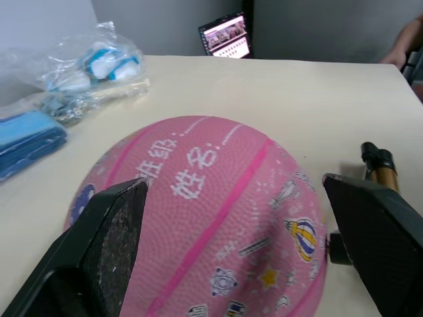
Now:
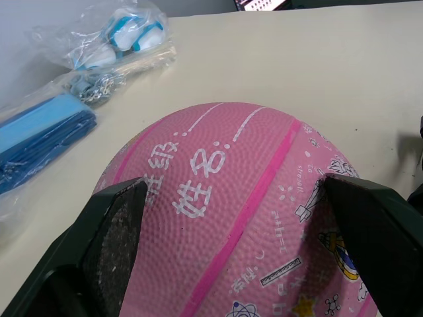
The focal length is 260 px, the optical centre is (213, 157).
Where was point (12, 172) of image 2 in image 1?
out of view
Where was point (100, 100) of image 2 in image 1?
[72, 120]
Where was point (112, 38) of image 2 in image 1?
[88, 66]
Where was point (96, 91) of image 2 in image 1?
[69, 111]
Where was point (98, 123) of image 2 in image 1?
[68, 141]
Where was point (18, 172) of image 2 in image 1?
out of view
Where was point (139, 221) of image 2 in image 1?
on the gripper
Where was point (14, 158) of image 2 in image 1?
out of view
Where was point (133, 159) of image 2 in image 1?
moved
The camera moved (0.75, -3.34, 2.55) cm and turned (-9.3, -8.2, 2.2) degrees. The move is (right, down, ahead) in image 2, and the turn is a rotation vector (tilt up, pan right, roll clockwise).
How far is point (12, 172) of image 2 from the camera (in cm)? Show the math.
In image 1: out of view, so can't triangulate
Estimated depth ~ 34.2 cm
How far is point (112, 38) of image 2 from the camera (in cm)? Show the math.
In image 1: (88, 66)
Lens distortion: small
Without the rotation = (88, 66) rotated by (9.3, 8.2, -2.2) degrees = (120, 27)
Parallax in y = 27 - 38 = -11 px
Pixels from centre = 27 - 157 = -130 px
Depth = (focal length * move down - pixels from centre * move ahead) / parallax = (260 * (-3.34) - (-130) * 2.55) / (-11) = (-868.4 - (-331.5)) / (-11) = -536.9 / (-11) = 48.8 cm
